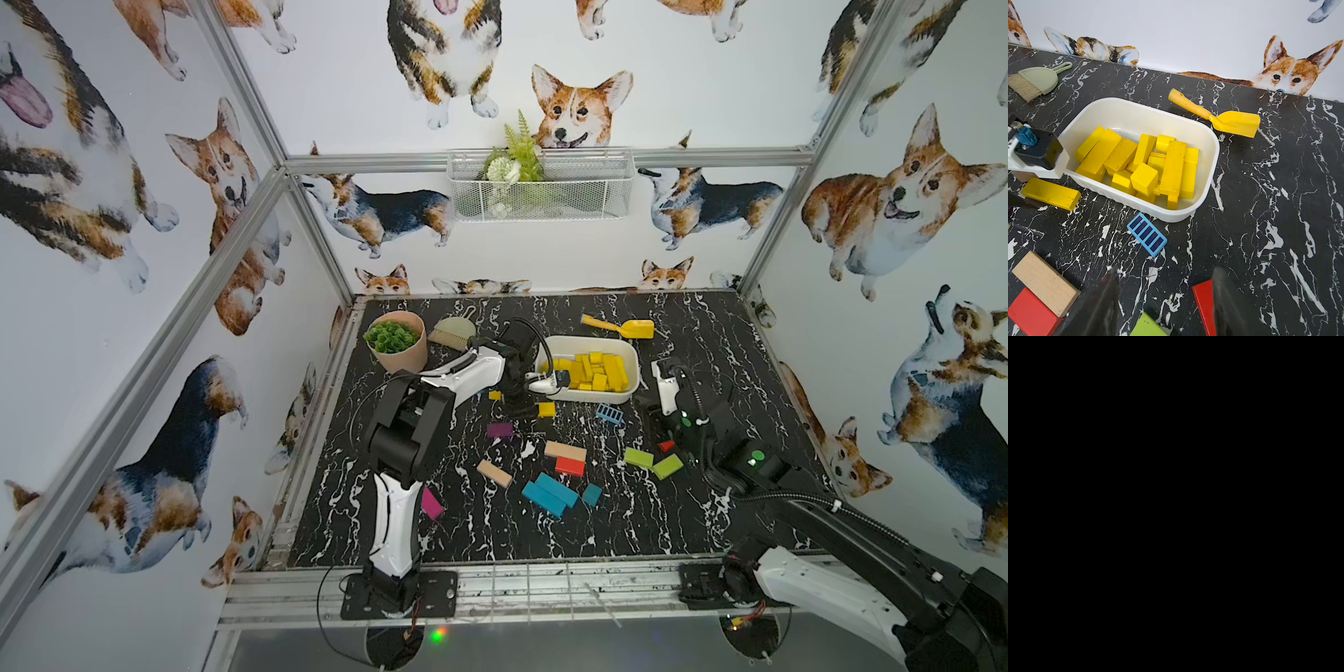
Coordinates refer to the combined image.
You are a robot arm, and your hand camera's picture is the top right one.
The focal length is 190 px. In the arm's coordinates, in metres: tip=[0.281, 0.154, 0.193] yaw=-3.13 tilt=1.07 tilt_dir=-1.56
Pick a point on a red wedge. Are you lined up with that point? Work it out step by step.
Red wedge: pixel (1204, 305)
Spot straight below the gripper: (1166, 298)
Gap right in the picture ≈ 0.045 m
Gap up in the picture ≈ -0.008 m
Picture right, in the arm's axes = (cos(yaw), sin(yaw)) = (cos(-3.13), sin(-3.13)) = (-1.000, -0.012)
Picture up, in the arm's axes = (-sin(yaw), cos(yaw)) = (0.012, -1.000)
Move = gap right × picture right + gap up × picture up = 0.045 × (-1.000, -0.012) + (-0.008) × (0.012, -1.000) = (-0.045, 0.007) m
Target = tip + move = (0.281, 0.154) + (-0.045, 0.007) = (0.236, 0.161) m
Distance to move = √((-0.045)² + 0.007²) = 0.046 m
Lined up (within 0.02 m)? 0.046 ≥ 0.02, so no
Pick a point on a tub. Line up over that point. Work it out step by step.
Tub: pixel (1213, 163)
Spot straight below the gripper: (1166, 298)
Gap right in the picture ≈ 0.068 m
Gap up in the picture ≈ 0.153 m
Picture right, in the arm's axes = (cos(yaw), sin(yaw)) = (cos(-3.13), sin(-3.13)) = (-1.000, -0.012)
Picture up, in the arm's axes = (-sin(yaw), cos(yaw)) = (0.012, -1.000)
Move = gap right × picture right + gap up × picture up = 0.068 × (-1.000, -0.012) + 0.153 × (0.012, -1.000) = (-0.066, -0.154) m
Target = tip + move = (0.281, 0.154) + (-0.066, -0.154) = (0.215, 0.000) m
Distance to move = √((-0.066)² + (-0.154)²) = 0.168 m
Lined up before moving (within 0.02 m)? 0.168 ≥ 0.02, so no
